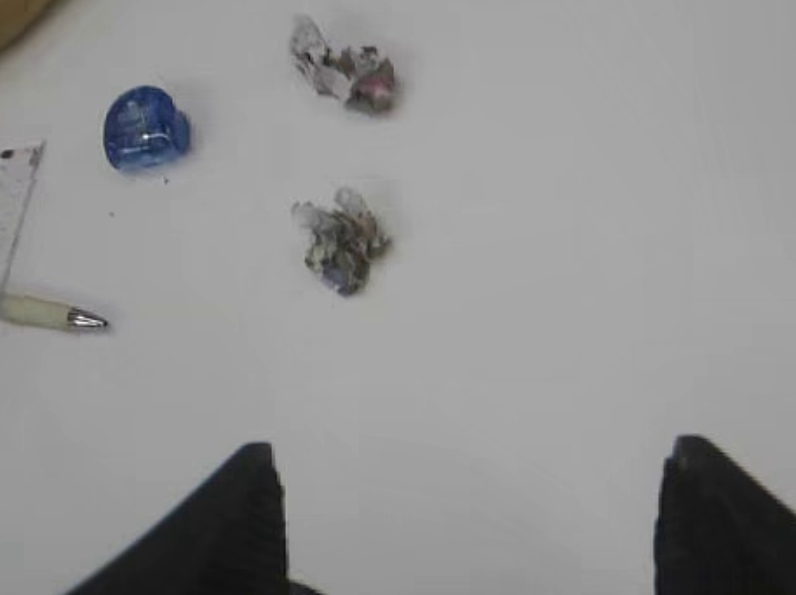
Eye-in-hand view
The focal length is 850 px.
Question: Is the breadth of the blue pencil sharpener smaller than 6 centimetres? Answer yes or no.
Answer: Yes.

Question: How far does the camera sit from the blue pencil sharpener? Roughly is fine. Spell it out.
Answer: Forty-one centimetres.

